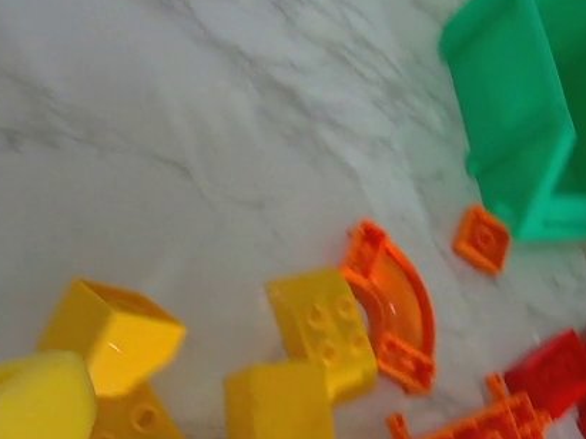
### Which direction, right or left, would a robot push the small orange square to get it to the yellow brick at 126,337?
left

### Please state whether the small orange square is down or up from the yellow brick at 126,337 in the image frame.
up

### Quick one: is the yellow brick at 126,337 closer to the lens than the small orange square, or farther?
closer

